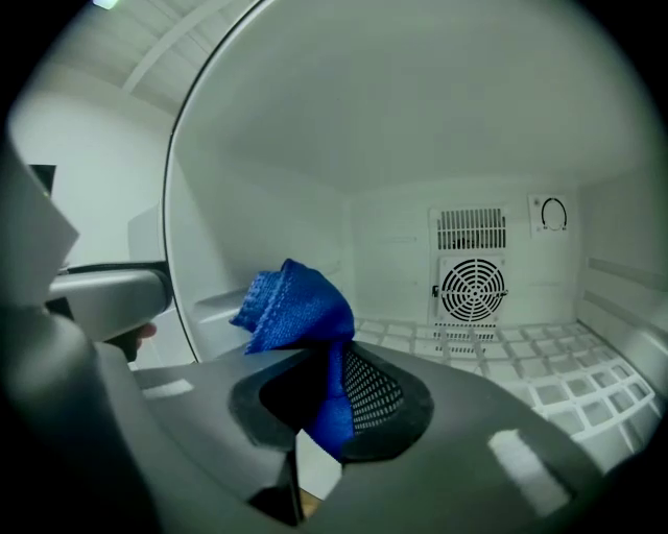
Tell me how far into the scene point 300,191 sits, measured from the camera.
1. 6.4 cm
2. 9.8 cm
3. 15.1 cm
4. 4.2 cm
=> 3.
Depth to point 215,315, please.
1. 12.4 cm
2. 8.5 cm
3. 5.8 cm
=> 2.
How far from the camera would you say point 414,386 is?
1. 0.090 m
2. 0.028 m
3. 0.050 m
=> 3.
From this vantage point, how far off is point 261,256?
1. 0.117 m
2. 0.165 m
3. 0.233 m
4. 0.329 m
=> 1.
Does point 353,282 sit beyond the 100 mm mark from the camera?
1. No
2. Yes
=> 2.
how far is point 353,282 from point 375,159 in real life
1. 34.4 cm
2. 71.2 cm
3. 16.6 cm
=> 3.
